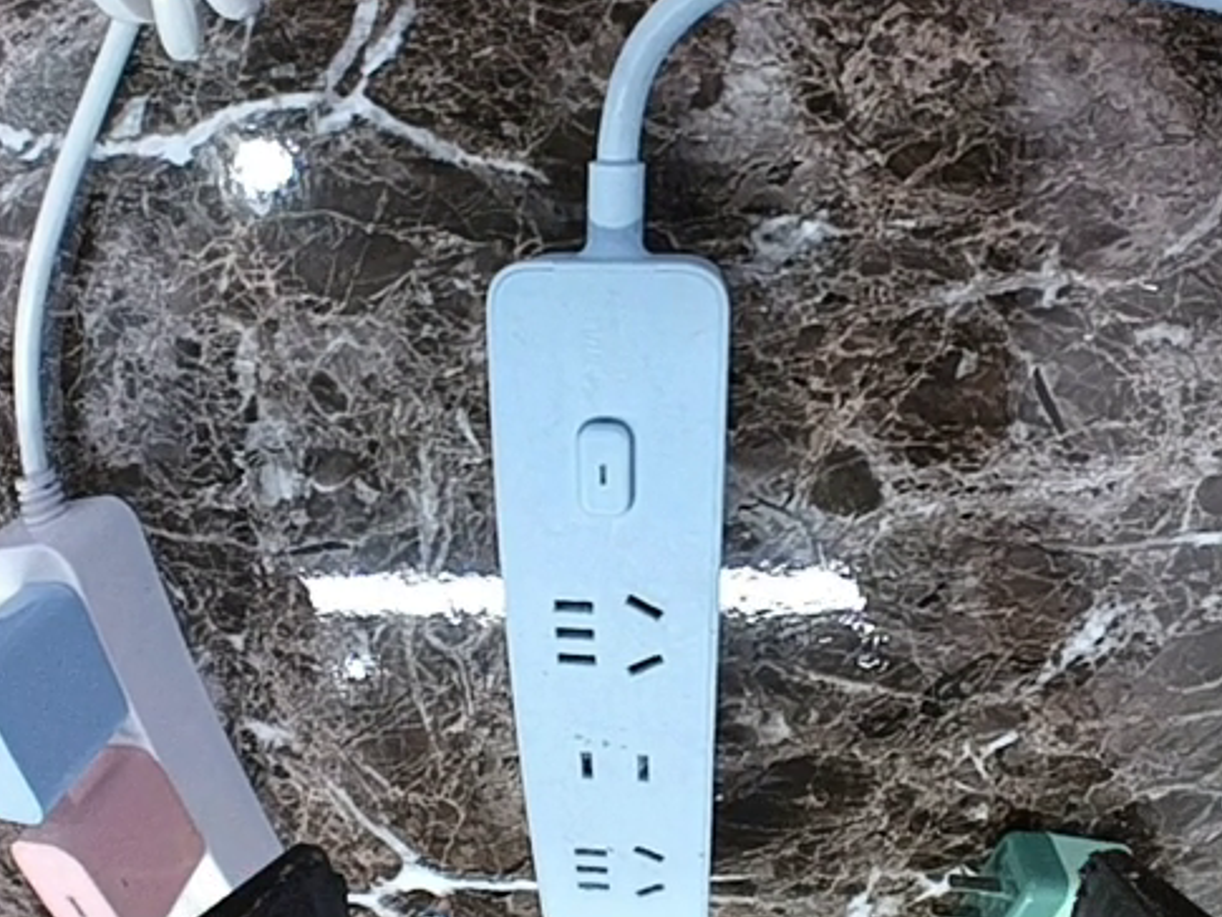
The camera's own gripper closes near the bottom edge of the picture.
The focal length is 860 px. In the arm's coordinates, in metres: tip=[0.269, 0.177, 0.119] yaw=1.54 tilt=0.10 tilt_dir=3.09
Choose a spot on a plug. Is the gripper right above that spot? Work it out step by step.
Plug: pixel (1016, 910)
Going straight down, the gripper lands at: (713, 601)
Gap right in the image ≈ 0.083 m
Gap up in the image ≈ -0.102 m
Image right, in the arm's axes = (cos(yaw), sin(yaw)) = (cos(1.54), sin(1.54)) = (0.031, 1.000)
Image up, in the arm's axes = (-sin(yaw), cos(yaw)) = (-1.000, 0.031)
Move = gap right · image right + gap up · image up = 0.083 · (0.031, 1.000) + (-0.102) · (-1.000, 0.031) = (0.105, 0.080) m
New position = tip + move = (0.269, 0.177) + (0.105, 0.080) = (0.374, 0.257) m
Length of the move = √(0.105² + 0.080²) = 0.132 m
Lined up (within 0.02 m)? 0.132 ≥ 0.02, so no
